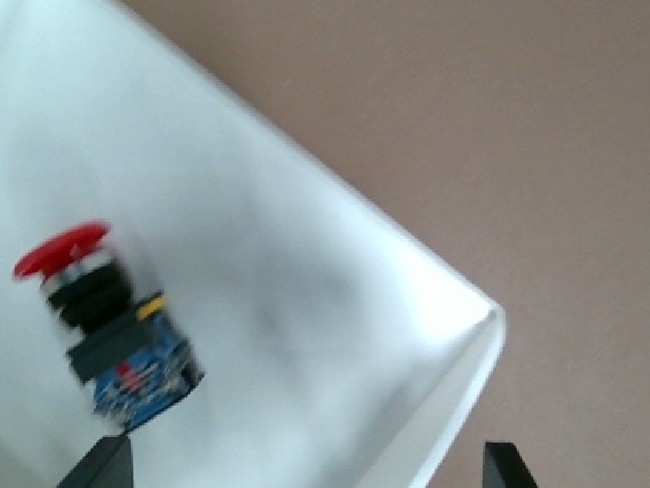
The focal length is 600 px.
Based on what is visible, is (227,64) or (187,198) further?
(227,64)

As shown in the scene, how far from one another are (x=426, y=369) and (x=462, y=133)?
18.8 centimetres

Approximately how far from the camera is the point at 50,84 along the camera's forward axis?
257 millimetres

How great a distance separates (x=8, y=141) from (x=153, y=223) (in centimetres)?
7.1

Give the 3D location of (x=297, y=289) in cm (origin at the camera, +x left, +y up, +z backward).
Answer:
(1.2, -1.9, -25.7)

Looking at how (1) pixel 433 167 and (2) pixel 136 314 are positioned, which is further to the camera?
(1) pixel 433 167

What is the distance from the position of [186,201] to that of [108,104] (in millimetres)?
52

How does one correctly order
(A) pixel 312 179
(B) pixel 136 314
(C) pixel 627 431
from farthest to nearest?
(C) pixel 627 431 > (A) pixel 312 179 > (B) pixel 136 314

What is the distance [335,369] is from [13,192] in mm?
158

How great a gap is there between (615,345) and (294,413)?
23.6cm

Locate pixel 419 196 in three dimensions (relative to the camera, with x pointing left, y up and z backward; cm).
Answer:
(-6.2, 3.1, -39.0)

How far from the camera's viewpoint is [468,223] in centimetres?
38.7

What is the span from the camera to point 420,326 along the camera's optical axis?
25.4cm

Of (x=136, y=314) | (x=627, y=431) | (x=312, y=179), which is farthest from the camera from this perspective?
(x=627, y=431)

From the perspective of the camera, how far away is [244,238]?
0.844 ft

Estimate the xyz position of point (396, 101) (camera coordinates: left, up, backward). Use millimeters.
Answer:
(-47, 94, -390)

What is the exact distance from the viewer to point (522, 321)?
38.6 centimetres

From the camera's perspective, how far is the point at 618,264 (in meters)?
0.379

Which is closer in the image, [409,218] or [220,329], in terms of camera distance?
[220,329]

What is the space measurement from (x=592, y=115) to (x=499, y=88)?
0.205 feet

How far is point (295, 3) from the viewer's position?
394 millimetres

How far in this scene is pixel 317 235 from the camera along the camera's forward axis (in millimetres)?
256

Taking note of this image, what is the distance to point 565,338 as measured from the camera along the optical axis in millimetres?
383
